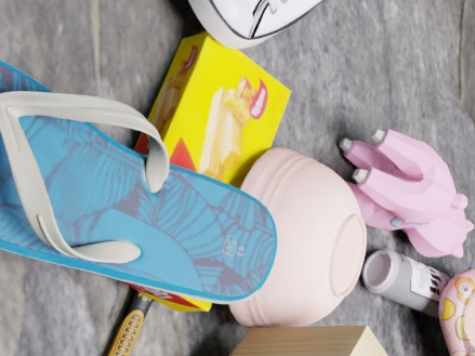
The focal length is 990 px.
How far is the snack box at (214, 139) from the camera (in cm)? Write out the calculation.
Endpoints: (239, 51), (147, 295)
Physical size: about 20.0 cm
Size in the image = sqrt((239 - 147)^2 + (295 - 51)^2) = 261 px
Distance = focal length * physical size / size in the image = 990 * 20.0 / 261 = 75.9 cm
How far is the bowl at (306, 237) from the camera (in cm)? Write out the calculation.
Endpoints: (288, 149), (288, 326)
Physical size: about 14.2 cm
Size in the image = 326 - 149 = 177 px
Distance = focal length * physical size / size in the image = 990 * 14.2 / 177 = 79.4 cm
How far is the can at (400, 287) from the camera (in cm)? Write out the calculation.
Endpoints: (364, 264), (440, 295)
Physical size: about 7.9 cm
Size in the image = sqrt((440 - 364)^2 + (295 - 264)^2) = 82 px
Distance = focal length * physical size / size in the image = 990 * 7.9 / 82 = 95.4 cm
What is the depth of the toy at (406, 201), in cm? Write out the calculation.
Endpoints: (339, 142), (462, 256)
Physical size: about 15.0 cm
Size in the image = sqrt((462 - 339)^2 + (256 - 142)^2) = 168 px
Distance = focal length * physical size / size in the image = 990 * 15.0 / 168 = 88.4 cm
